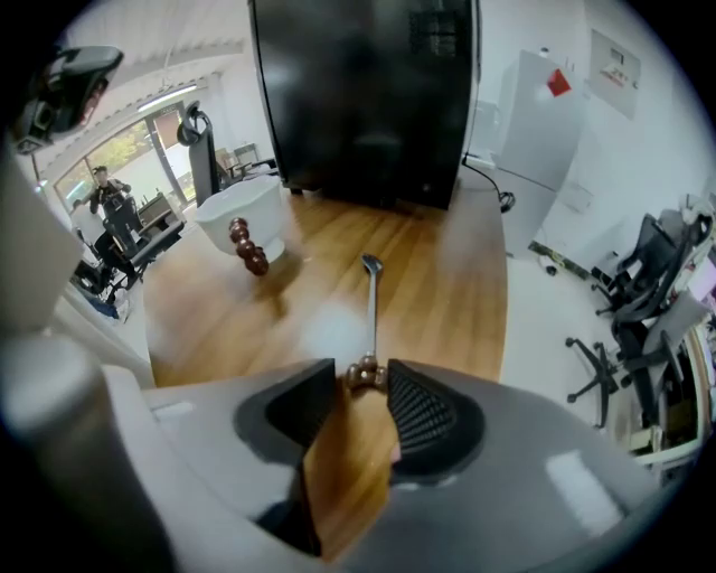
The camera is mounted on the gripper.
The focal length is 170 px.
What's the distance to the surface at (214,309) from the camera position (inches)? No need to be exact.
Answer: The camera is 6 in from the surface at (214,309).
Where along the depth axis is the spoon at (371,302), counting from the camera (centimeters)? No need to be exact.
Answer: I'd estimate 15 cm.
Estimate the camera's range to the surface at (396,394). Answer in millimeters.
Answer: It's about 105 mm away.
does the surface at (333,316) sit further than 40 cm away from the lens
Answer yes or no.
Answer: no
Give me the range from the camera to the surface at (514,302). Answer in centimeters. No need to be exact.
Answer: About 90 cm.
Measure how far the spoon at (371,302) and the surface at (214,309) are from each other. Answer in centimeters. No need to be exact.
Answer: I'd say 18 cm.
